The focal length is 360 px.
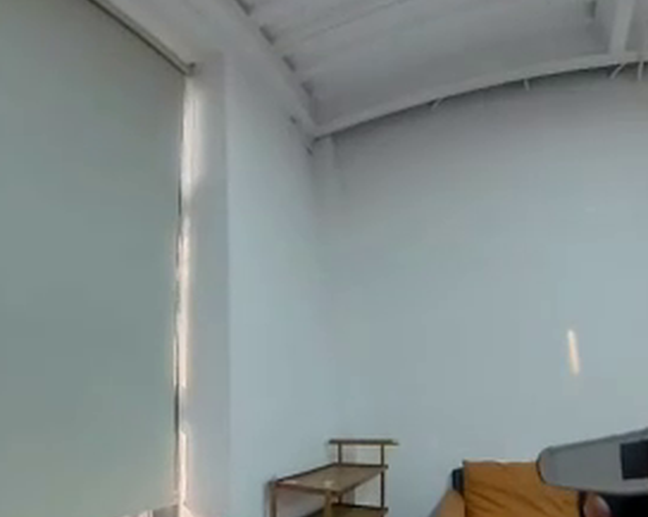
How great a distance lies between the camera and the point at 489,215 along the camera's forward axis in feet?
6.88

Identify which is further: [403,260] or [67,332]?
[403,260]

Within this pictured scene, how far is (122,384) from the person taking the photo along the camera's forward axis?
0.93 meters

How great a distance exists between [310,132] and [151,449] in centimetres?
220.0

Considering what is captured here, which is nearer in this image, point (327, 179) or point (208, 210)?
point (208, 210)

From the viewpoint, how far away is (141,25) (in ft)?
4.57

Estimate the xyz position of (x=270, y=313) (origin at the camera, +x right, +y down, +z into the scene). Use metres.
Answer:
(-0.217, 0.225, 1.489)

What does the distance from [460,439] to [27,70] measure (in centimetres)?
238.9

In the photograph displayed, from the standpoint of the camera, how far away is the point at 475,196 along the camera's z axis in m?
2.16

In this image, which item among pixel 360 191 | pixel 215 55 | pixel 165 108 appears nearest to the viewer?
pixel 165 108

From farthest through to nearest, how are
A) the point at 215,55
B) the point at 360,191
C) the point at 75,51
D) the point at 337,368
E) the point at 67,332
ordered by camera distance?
1. the point at 360,191
2. the point at 337,368
3. the point at 215,55
4. the point at 75,51
5. the point at 67,332

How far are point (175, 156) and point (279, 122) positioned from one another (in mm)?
829

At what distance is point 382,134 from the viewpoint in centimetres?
251.2

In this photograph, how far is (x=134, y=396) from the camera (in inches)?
37.91

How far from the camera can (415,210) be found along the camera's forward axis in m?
2.26

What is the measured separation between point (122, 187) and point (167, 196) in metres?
0.24

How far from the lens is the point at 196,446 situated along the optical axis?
3.542 feet

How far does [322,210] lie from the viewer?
8.030 ft

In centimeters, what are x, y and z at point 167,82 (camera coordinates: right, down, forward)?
(-66.4, -85.9, 155.8)

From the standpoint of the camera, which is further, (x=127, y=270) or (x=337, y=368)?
(x=337, y=368)

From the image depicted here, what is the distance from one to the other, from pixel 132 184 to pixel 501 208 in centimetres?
188.2

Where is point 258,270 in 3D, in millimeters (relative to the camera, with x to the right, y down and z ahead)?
(-264, 44, 1478)

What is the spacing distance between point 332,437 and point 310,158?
5.863 feet
